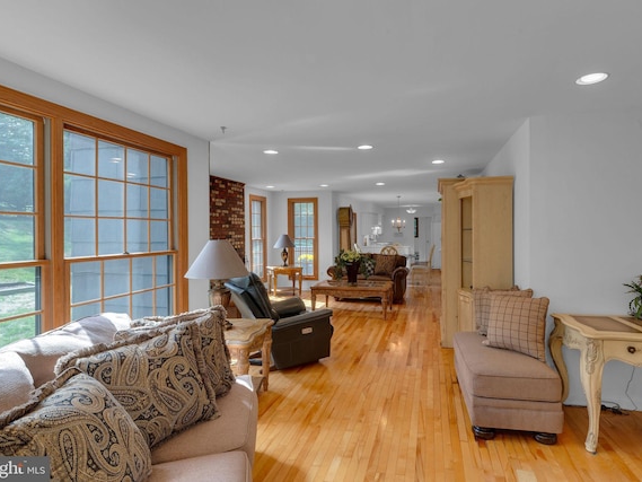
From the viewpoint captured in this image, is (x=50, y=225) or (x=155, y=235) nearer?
(x=50, y=225)

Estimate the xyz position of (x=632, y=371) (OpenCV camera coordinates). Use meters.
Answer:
(2.45, 1.03, 2.93)

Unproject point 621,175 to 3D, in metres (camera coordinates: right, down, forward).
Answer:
(2.38, -0.52, 2.96)

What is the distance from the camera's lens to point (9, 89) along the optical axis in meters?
2.19

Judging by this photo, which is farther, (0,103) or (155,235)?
(155,235)

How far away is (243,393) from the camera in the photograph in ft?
6.92

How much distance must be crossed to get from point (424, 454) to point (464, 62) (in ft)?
7.72

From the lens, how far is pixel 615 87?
245 cm

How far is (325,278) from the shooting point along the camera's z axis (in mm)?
9126

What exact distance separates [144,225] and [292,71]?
195 centimetres

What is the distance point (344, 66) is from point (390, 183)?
5435 millimetres

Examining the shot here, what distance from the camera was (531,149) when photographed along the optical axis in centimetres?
312

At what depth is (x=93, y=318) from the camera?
6.91ft

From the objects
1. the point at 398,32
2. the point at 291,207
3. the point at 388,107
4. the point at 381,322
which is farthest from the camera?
the point at 291,207

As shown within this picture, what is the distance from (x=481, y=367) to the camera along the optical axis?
100.0 inches

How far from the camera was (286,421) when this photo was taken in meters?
2.85

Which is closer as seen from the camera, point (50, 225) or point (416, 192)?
point (50, 225)

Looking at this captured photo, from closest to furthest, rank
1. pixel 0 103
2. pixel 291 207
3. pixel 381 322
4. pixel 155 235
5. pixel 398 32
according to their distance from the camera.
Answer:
pixel 398 32 < pixel 0 103 < pixel 155 235 < pixel 381 322 < pixel 291 207

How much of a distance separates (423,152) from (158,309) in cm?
336

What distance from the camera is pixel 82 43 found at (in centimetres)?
196

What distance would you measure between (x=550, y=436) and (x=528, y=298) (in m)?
0.92

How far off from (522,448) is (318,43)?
8.90 feet

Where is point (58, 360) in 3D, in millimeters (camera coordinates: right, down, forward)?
(-1074, 489, 1603)
